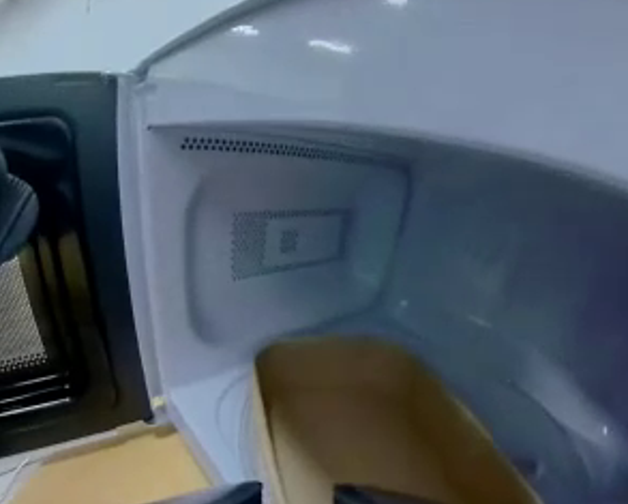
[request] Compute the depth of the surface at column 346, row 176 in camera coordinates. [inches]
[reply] 10.9 in
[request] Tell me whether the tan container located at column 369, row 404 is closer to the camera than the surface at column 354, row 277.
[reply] yes
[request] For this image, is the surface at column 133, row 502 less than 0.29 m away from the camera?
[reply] yes
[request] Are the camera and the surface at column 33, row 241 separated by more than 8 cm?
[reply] yes
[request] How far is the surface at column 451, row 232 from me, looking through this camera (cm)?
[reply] 31.1 cm
